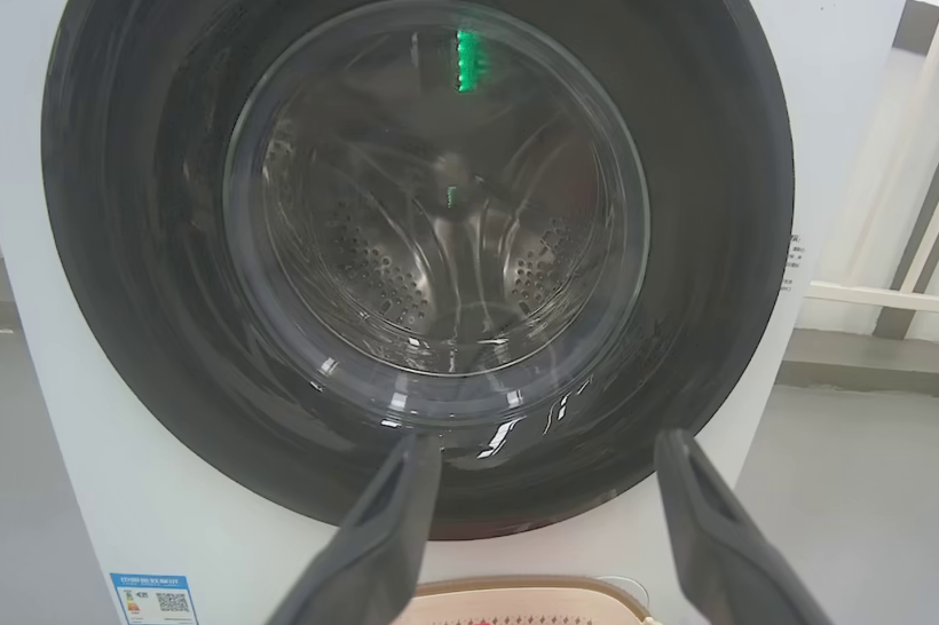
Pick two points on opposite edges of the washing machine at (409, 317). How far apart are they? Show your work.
True size ≈ 55.6 cm
Opposite edges: (22, 317), (794, 317)
Apparent size = 794 - 22 = 772 px
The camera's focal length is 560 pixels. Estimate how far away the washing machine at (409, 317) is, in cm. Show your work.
Distance from the camera = focal length * true size / apparent size = 560 * 55.6 / 772 = 40.3 cm
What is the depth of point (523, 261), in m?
0.430
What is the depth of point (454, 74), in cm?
34.7
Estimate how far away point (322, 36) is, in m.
0.317
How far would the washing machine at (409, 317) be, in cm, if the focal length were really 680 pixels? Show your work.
Distance from the camera = focal length * true size / apparent size = 680 * 55.6 / 772 = 49.0 cm
